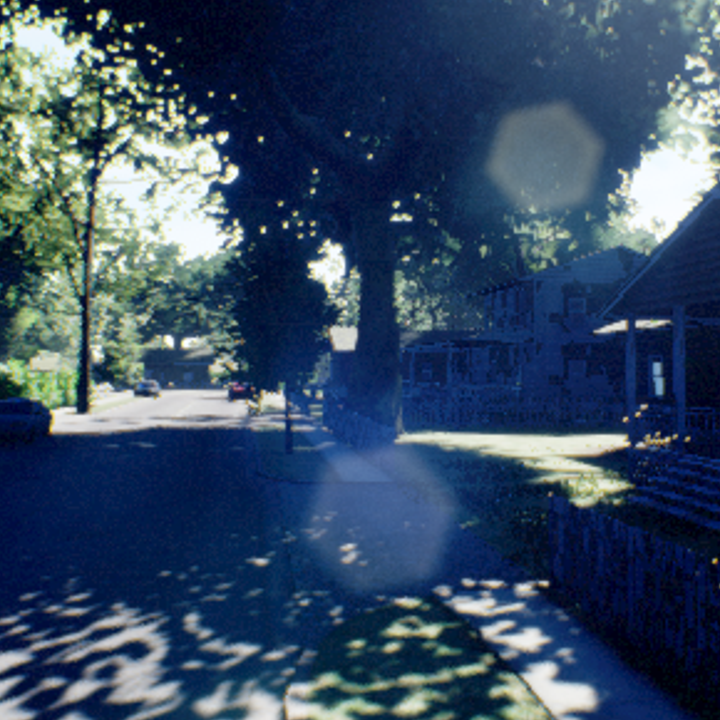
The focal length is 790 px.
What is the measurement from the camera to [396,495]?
18711 millimetres

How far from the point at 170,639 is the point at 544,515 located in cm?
898

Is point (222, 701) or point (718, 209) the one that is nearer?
point (222, 701)

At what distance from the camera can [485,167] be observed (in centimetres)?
3057

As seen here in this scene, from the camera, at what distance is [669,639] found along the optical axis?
744 cm

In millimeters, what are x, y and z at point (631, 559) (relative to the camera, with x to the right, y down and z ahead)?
(2900, 2099, 8195)

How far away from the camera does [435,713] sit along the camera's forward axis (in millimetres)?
6735

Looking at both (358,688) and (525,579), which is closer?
(358,688)

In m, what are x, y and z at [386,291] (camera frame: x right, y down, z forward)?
(1.35, -3.12, 35.44)

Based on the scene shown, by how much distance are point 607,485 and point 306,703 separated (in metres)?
14.7

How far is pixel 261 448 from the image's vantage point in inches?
1150

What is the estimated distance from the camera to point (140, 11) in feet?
96.5

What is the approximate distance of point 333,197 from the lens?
37.7m

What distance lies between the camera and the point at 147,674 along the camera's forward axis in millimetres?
8148

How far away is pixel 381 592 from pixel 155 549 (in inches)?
180

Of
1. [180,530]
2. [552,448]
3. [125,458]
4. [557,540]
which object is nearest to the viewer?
[557,540]

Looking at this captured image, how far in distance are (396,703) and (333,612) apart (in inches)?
116

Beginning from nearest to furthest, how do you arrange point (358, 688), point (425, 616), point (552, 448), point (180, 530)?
1. point (358, 688)
2. point (425, 616)
3. point (180, 530)
4. point (552, 448)

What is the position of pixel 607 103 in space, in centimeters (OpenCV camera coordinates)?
(947, -983, 2871)

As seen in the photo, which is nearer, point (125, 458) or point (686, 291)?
point (686, 291)

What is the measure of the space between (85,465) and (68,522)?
950 cm

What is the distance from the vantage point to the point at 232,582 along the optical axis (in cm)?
1136

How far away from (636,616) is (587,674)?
1068 mm
